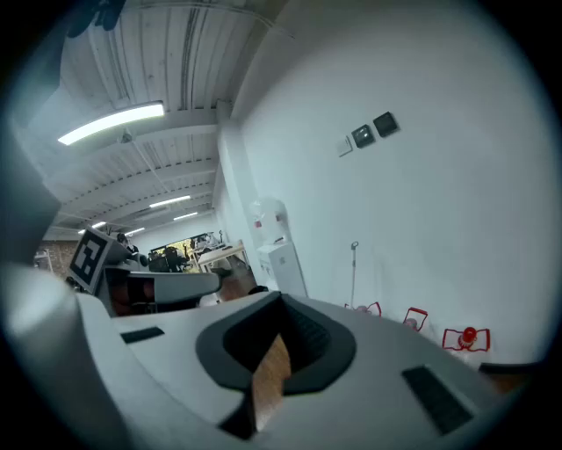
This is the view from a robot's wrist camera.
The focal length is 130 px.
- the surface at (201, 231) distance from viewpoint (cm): 549.3
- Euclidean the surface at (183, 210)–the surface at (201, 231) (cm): 126.8
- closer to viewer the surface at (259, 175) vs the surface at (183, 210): surface at (259, 175)
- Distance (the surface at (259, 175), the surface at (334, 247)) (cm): 114.6
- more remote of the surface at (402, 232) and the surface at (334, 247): surface at (334, 247)
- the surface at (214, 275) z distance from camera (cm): 15.0
